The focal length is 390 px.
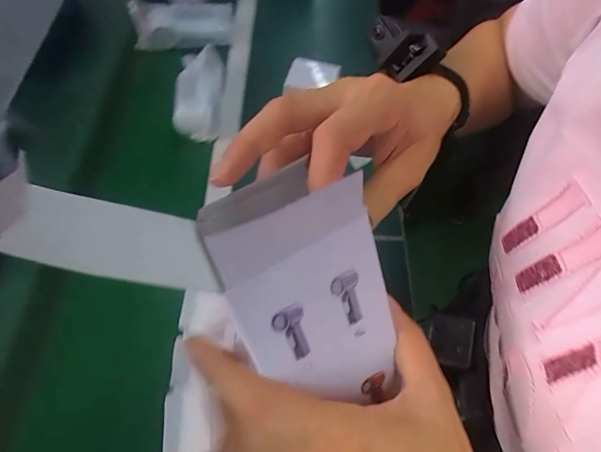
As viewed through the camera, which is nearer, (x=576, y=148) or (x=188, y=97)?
(x=576, y=148)

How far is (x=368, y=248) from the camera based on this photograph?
169 millimetres

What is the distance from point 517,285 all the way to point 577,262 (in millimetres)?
33

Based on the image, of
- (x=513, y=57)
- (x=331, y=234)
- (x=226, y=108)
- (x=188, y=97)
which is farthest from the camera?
(x=226, y=108)

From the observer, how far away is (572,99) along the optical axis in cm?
19.8

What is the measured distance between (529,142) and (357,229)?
0.468 feet

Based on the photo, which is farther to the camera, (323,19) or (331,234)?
(323,19)

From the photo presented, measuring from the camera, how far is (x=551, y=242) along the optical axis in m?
0.201

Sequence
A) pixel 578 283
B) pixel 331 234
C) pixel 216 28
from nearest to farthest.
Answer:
pixel 331 234, pixel 578 283, pixel 216 28

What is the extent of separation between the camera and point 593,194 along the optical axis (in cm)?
18.3

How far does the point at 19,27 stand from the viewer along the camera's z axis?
75.4 cm

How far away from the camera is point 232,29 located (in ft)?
3.078

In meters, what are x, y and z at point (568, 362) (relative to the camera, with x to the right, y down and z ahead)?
(0.122, 0.062, 0.172)

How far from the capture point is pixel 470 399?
1.167ft

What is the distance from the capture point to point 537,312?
198 mm

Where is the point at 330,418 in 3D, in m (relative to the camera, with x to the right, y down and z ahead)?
(0.013, 0.084, 0.170)

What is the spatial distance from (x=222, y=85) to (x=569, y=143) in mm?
723

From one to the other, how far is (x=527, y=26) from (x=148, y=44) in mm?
716

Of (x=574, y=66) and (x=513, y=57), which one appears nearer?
(x=574, y=66)

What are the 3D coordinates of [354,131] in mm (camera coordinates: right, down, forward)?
(26, -45, 191)

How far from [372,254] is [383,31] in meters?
0.188

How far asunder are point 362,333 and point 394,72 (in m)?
0.204

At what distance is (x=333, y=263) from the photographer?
16.7cm
